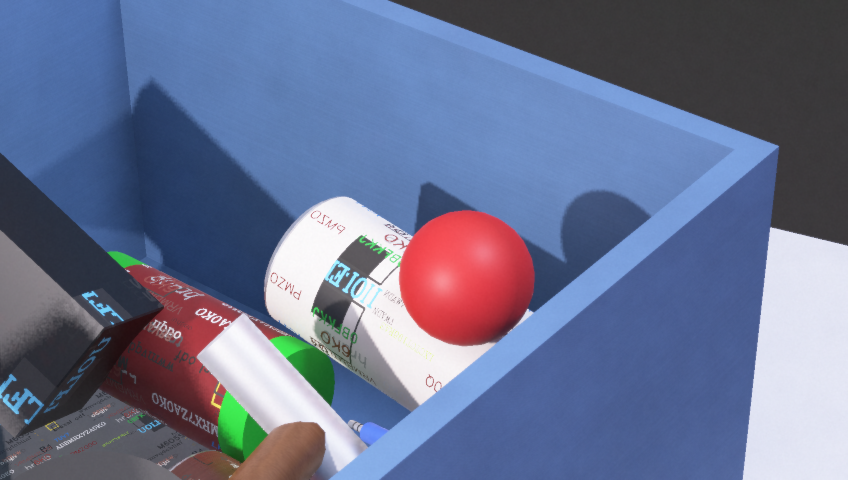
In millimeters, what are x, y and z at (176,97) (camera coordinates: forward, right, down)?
(1088, -132, -76)

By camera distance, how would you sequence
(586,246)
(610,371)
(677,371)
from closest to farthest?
1. (610,371)
2. (677,371)
3. (586,246)

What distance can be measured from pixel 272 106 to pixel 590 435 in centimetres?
30.6

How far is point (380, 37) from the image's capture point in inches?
38.05

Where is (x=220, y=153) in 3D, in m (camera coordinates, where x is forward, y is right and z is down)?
(1.086, -0.108, -0.046)

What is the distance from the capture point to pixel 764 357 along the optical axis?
1.099m

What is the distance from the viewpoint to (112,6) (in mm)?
1077

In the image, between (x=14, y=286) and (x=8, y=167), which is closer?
(x=14, y=286)

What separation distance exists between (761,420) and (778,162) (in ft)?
5.105

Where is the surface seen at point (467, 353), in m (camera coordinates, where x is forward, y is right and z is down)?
(0.866, 0.018, 0.048)

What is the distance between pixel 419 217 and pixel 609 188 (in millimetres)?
126

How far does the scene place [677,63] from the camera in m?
2.782

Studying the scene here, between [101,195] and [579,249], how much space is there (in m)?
0.308

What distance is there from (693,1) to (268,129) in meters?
1.954

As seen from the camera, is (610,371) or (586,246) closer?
(610,371)

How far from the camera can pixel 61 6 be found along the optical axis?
41.21 inches

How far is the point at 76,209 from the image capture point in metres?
1.112

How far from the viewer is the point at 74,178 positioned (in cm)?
110.2

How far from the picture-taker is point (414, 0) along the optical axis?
2936 mm

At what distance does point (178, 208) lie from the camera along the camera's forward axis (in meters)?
1.134

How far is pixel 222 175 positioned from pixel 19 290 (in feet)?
0.749

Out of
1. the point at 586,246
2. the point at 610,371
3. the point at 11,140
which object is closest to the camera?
the point at 610,371
